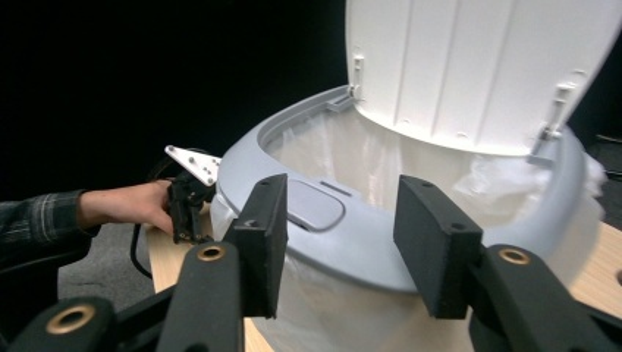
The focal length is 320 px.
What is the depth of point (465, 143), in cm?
22.8
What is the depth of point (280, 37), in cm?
82.5
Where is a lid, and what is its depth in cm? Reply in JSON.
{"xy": [471, 71], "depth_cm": 20.7}
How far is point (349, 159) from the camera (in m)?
0.278
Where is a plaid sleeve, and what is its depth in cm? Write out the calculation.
Position in the image: (37, 219)
Opposite edges: (35, 197), (49, 245)
Apparent size = √((49 − 35)² + (245 − 197)²) = 50 px
Physical size ≈ 6.5 cm
Depth = focal length × physical size ÷ apparent size = 320 × 6.5 ÷ 50 = 41.6 cm
